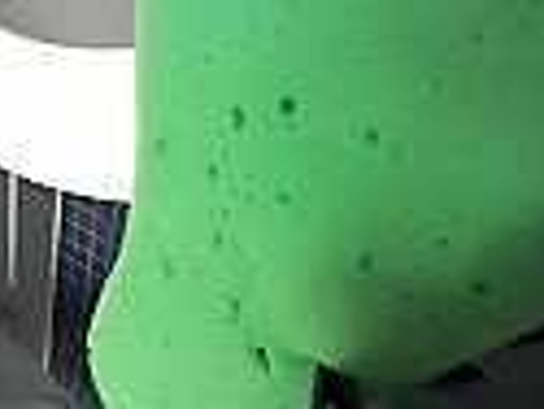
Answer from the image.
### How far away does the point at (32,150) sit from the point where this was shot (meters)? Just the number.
0.228

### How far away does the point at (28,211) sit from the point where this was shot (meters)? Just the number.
0.786

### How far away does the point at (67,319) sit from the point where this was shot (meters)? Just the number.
0.936

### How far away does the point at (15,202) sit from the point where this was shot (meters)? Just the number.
0.755

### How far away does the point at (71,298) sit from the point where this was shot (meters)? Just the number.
0.909

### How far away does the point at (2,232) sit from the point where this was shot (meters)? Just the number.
0.759

